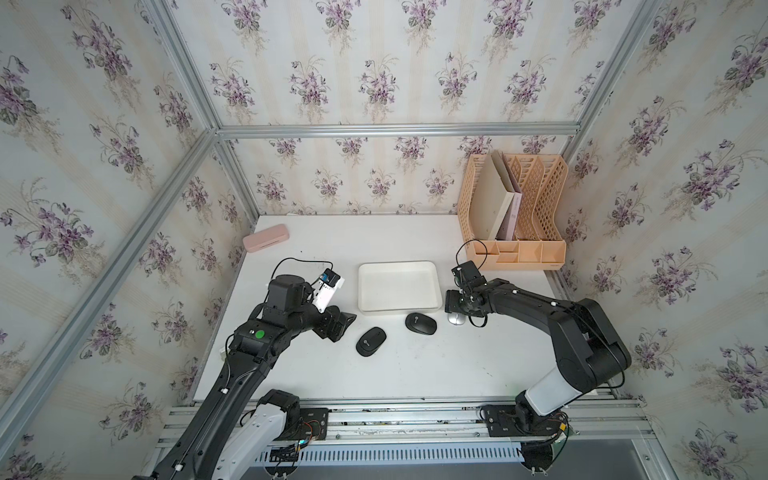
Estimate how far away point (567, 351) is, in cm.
46.7
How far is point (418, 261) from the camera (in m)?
1.05
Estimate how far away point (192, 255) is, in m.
0.87
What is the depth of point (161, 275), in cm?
75.6
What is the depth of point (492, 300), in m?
0.65
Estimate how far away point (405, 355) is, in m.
0.86
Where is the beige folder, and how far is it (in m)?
(492, 191), 1.003 m
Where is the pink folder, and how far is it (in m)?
(507, 231), 1.002 m
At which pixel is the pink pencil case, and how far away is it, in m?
(259, 239), 1.115 m
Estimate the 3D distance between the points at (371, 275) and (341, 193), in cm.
37.5
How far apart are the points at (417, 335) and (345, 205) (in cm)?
61.8
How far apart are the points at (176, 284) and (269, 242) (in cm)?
35.2
